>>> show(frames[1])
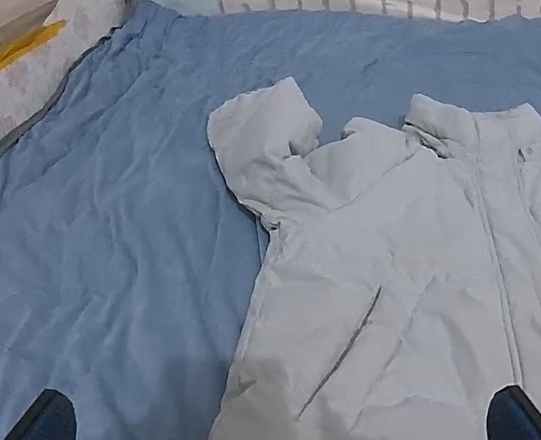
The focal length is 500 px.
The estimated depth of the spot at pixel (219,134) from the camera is 79.1 cm.
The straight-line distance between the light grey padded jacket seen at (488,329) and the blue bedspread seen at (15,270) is 56.9 cm.
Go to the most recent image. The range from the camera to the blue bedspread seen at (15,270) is 60.9 cm.
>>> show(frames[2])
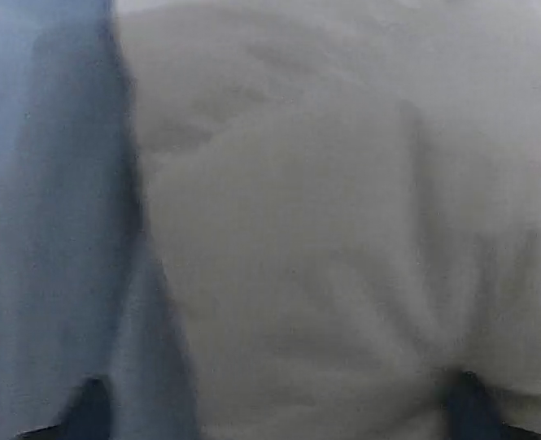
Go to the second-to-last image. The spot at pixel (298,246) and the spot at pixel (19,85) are 79.7 cm apart.
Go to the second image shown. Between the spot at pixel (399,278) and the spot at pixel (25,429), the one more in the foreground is the spot at pixel (399,278).
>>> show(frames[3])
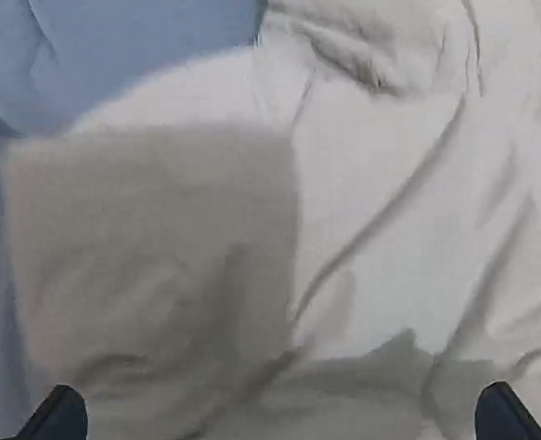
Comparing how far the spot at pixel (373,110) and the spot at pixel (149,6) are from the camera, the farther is the spot at pixel (149,6).
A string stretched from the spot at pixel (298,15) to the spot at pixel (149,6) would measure 15.2 cm.
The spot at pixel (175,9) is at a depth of 35.6 cm.
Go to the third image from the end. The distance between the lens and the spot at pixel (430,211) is 56.0 cm.
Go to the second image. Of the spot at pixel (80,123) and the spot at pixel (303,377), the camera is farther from the spot at pixel (80,123).
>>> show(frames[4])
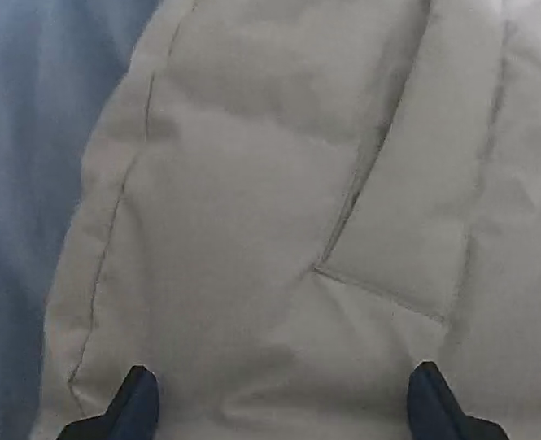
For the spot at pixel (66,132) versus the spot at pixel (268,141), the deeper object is the spot at pixel (66,132).
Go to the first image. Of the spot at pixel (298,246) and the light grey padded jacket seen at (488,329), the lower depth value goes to the light grey padded jacket seen at (488,329).
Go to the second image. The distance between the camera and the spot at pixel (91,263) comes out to 15.8 cm.
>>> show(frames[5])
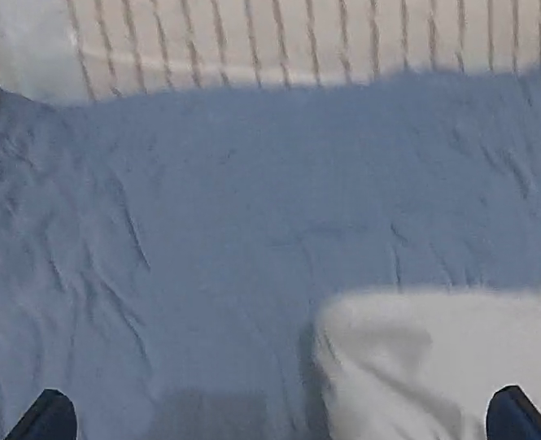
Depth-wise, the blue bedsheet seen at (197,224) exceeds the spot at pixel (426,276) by 17.3 cm.
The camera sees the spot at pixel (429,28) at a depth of 125.8 cm.
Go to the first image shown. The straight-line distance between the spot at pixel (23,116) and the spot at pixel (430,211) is 88.0 cm.
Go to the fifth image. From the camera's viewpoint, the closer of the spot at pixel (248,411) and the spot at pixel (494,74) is the spot at pixel (248,411).
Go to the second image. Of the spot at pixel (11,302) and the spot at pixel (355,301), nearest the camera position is the spot at pixel (355,301).
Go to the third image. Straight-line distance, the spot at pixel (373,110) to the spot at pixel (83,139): 13.1 cm.
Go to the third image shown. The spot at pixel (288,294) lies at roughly 18.7 cm from the camera.
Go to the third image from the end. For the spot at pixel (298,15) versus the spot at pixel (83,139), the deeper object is the spot at pixel (298,15).
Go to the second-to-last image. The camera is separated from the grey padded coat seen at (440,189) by 14.7 cm.
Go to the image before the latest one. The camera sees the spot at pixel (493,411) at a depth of 11.6 cm.
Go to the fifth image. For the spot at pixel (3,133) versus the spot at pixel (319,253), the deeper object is the spot at pixel (3,133).
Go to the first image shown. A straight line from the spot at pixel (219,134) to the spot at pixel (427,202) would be 36.1 cm long.
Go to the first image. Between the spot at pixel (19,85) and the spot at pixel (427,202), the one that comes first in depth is the spot at pixel (427,202).
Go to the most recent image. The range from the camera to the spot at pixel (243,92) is 128.8 cm.
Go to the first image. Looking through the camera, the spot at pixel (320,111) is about 87.6 cm away.
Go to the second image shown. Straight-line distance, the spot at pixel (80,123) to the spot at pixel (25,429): 11.1 cm.
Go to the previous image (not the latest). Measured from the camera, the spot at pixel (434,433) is 9.3 cm away.
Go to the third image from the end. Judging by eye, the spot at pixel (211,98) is 23.7 cm from the camera.
